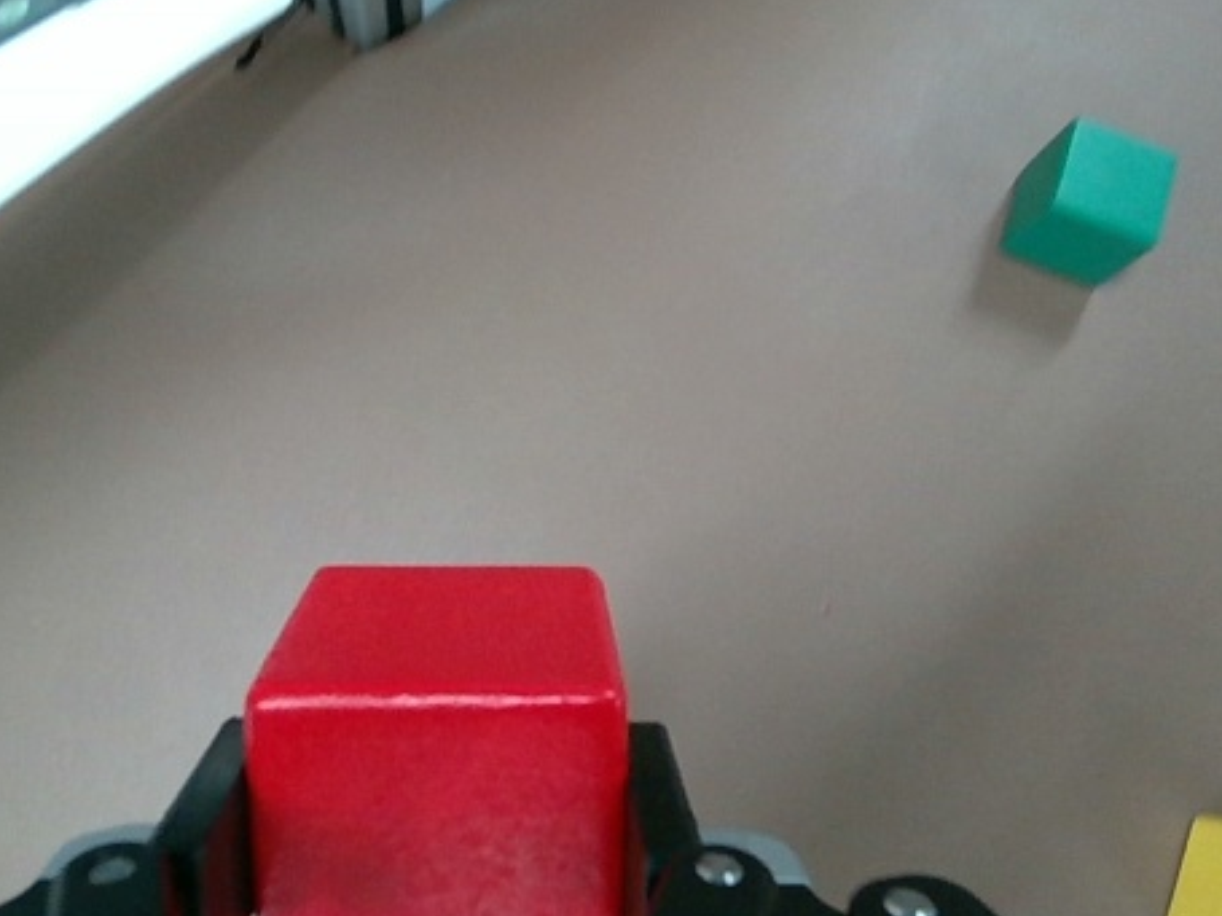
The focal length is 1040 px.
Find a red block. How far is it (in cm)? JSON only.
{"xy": [436, 707], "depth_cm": 12.9}
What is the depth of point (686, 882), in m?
0.112
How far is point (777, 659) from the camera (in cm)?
43.6
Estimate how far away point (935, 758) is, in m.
0.426
